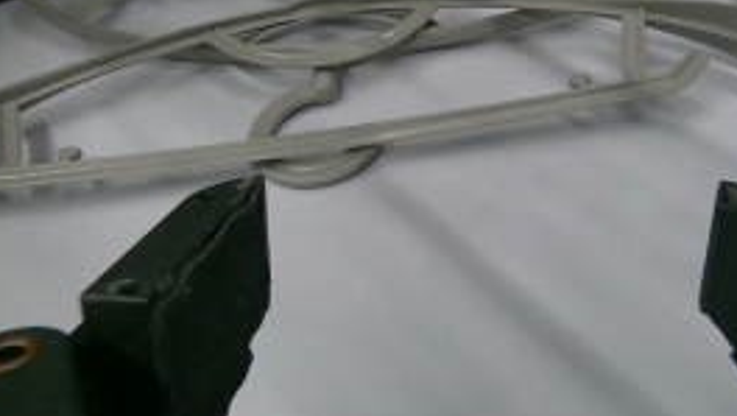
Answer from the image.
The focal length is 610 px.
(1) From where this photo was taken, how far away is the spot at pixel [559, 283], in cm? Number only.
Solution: 22
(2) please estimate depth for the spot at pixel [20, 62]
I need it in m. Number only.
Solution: 0.36
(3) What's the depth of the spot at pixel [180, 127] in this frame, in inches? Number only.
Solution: 12
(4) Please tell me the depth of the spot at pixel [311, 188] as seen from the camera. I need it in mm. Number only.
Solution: 267
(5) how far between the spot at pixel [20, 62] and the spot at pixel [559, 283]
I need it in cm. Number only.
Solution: 33
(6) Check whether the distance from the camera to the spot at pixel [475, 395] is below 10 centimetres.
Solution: no
